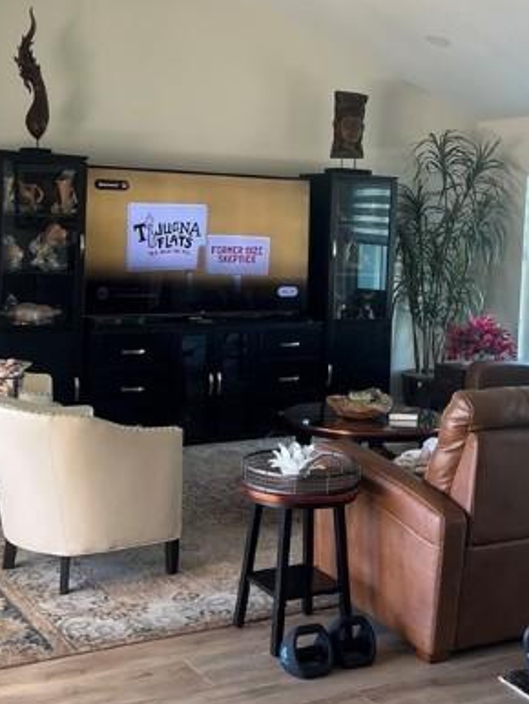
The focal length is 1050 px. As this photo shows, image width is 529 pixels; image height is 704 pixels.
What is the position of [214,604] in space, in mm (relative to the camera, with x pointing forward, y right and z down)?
(4236, -193, 988)

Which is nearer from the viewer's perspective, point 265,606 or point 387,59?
point 265,606

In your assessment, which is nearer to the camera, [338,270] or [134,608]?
[134,608]

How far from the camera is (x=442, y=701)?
11.3ft

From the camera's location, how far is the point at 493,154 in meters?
8.17

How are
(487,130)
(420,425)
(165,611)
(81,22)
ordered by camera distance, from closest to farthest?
(165,611)
(420,425)
(81,22)
(487,130)

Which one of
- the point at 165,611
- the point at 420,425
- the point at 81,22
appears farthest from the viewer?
the point at 81,22

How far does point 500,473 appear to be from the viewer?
12.0 ft

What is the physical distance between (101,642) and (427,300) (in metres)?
4.85

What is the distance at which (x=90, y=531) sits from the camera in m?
4.26

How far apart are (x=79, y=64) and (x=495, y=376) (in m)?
3.42

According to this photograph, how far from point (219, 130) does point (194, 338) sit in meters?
1.59

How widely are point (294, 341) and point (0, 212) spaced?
219 centimetres

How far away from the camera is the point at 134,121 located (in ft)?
23.7

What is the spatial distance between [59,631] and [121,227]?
3.60 m

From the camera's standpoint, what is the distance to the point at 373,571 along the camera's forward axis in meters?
4.02

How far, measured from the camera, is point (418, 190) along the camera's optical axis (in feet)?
26.8

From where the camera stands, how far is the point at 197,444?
7.12m

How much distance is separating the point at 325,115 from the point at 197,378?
230cm

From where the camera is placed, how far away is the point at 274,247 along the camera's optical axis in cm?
757

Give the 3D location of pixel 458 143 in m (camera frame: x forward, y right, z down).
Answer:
(8.28, 1.56, -1.68)

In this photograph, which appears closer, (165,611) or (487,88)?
(165,611)

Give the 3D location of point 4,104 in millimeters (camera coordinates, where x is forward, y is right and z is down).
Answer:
(6797, -1675, -1599)
